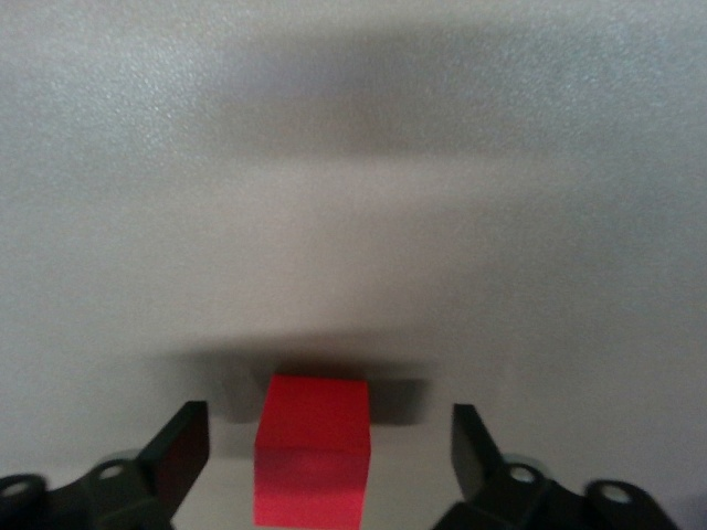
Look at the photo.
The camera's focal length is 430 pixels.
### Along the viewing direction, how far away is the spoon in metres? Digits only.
Spoon not visible.

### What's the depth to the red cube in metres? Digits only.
0.126

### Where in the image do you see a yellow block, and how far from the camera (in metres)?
Can't see any yellow block.

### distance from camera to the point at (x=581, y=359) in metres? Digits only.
0.150

